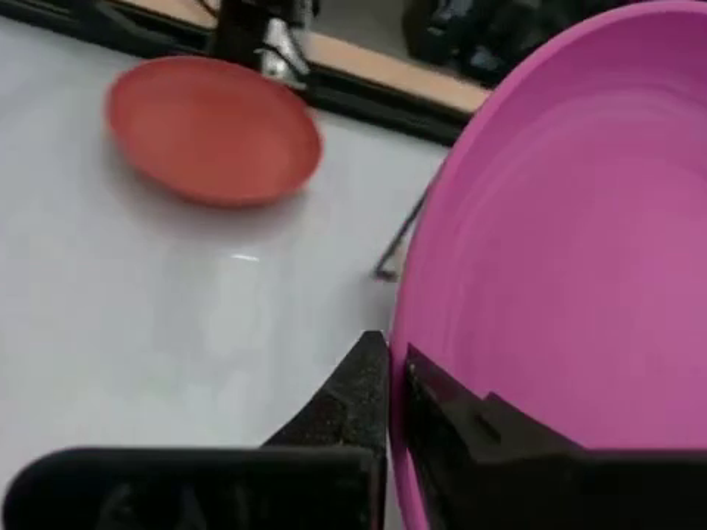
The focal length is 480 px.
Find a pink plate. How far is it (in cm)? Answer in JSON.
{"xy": [603, 299], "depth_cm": 14.3}
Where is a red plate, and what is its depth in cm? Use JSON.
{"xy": [215, 133], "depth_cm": 45.9}
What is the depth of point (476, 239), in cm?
13.0
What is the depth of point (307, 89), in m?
0.53
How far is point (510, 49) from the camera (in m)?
2.59
